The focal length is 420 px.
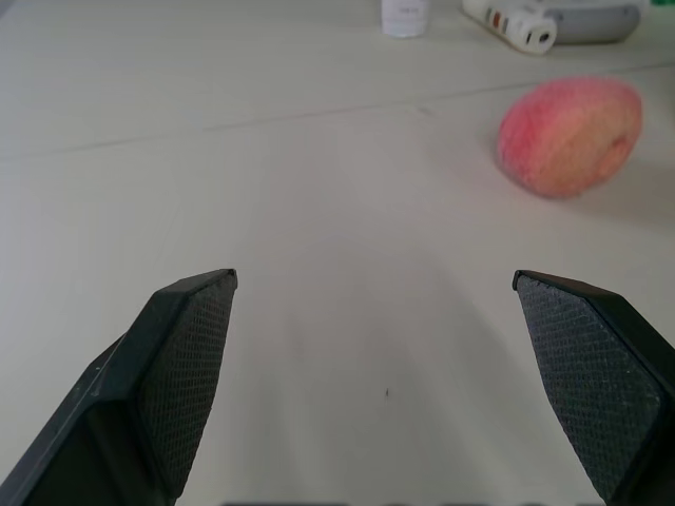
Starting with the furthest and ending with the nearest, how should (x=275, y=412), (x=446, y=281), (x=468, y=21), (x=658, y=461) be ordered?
(x=468, y=21) → (x=446, y=281) → (x=275, y=412) → (x=658, y=461)

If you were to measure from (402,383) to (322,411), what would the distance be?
0.098 ft

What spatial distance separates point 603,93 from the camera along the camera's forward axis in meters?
0.202

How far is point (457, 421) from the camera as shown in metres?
0.128

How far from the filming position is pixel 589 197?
0.223 meters

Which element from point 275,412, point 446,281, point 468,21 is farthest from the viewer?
point 468,21

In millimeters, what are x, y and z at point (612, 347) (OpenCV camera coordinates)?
(45, 15, 67)

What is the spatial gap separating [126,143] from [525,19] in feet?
1.080

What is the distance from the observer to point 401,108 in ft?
0.950

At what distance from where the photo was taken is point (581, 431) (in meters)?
0.075

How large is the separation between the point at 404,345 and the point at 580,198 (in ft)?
0.457

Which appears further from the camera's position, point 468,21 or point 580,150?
point 468,21

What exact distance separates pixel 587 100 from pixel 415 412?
0.172 m

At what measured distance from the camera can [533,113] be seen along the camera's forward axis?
0.704 ft

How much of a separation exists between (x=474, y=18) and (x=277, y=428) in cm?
42.3

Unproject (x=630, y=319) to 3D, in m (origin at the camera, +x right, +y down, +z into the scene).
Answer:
(0.049, 0.011, 0.069)

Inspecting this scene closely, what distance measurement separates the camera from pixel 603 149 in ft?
0.677

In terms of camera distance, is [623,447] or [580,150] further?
[580,150]

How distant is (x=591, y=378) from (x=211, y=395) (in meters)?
0.073

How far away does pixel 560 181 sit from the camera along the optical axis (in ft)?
0.711

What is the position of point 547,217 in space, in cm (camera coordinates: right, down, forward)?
(10.8, -1.9, 21.3)

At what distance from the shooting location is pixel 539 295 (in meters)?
0.093
